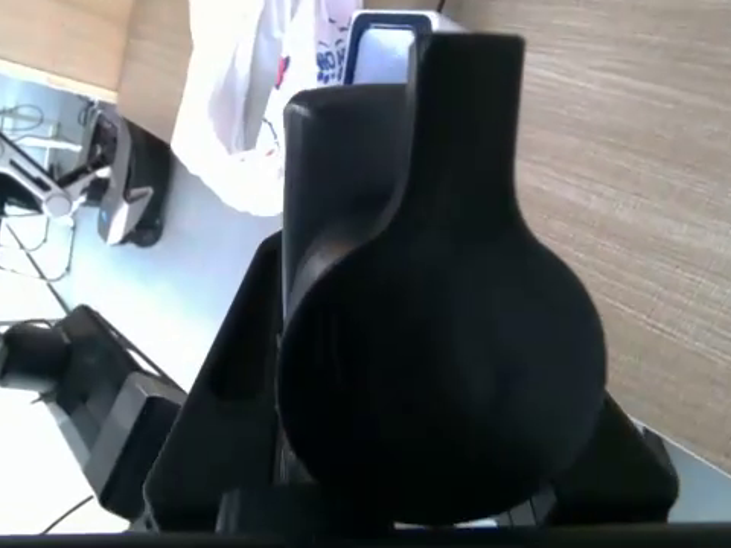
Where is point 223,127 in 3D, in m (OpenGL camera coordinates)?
(-0.186, 0.193, -0.639)

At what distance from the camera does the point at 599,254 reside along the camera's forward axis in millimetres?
358

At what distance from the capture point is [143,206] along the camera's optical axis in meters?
2.024

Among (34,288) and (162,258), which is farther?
(34,288)

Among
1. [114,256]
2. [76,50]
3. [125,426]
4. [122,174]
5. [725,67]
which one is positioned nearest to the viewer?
[725,67]

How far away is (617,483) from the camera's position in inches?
3.07

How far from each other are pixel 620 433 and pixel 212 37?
67.7 centimetres

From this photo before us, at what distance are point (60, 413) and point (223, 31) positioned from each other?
52.4 cm

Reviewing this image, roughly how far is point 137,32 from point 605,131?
31.65 inches

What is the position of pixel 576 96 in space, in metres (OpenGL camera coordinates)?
(0.151, 0.128, -0.371)

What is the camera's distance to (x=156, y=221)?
213.0 centimetres

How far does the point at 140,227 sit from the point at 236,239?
0.553 meters

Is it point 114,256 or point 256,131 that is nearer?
point 256,131

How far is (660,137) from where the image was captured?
0.337m

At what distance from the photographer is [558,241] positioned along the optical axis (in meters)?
0.375

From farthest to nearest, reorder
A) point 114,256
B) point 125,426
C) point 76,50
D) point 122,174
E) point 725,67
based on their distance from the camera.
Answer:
point 114,256
point 122,174
point 76,50
point 125,426
point 725,67

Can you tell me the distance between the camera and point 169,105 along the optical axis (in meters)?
0.748

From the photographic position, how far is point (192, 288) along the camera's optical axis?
6.586 ft

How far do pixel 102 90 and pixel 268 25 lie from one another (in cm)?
45.4

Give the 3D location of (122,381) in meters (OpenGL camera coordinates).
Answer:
(-0.285, -0.126, -0.565)

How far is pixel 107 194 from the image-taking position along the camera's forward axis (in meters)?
1.976

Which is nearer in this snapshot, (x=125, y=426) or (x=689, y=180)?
(x=689, y=180)

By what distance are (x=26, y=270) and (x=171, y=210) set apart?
1.547 metres
